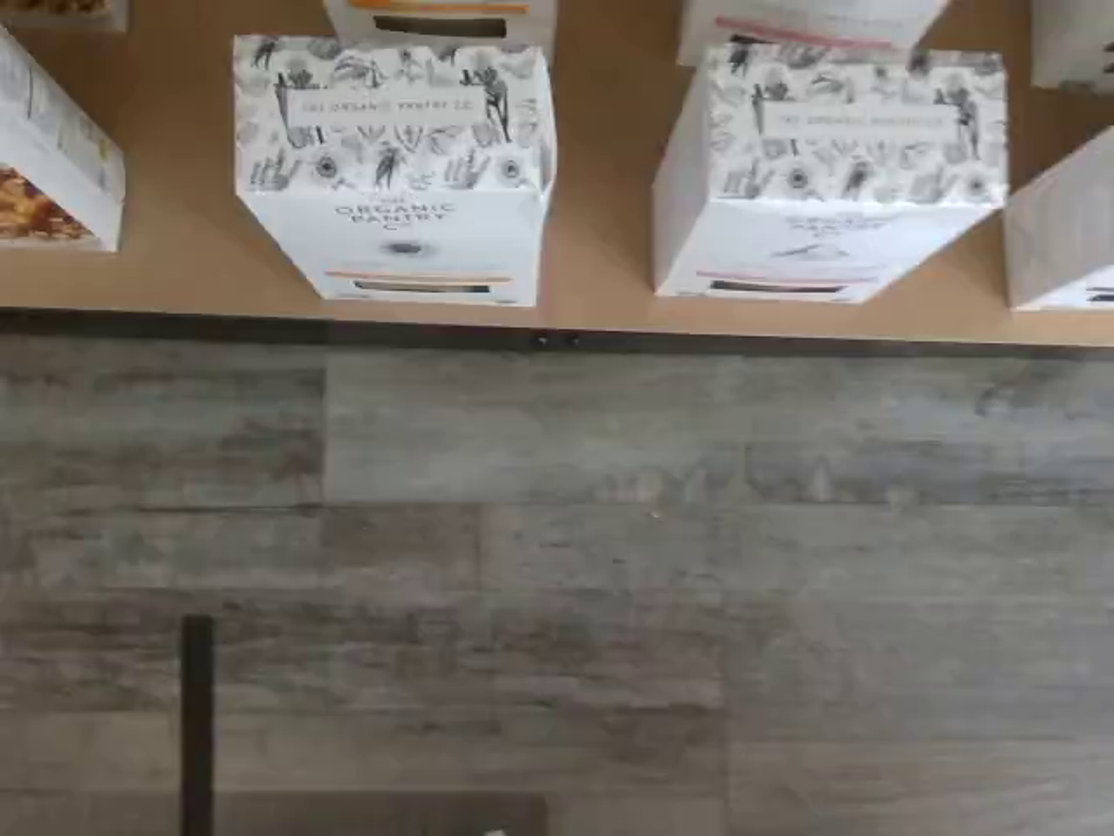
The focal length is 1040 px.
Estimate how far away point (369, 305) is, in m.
0.586
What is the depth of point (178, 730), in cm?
62.8
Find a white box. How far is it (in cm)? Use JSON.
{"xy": [397, 166], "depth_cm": 41.0}
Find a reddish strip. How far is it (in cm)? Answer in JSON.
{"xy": [747, 277], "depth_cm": 53.9}
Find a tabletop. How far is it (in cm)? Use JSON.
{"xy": [610, 288], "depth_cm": 59.6}
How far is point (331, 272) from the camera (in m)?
0.523
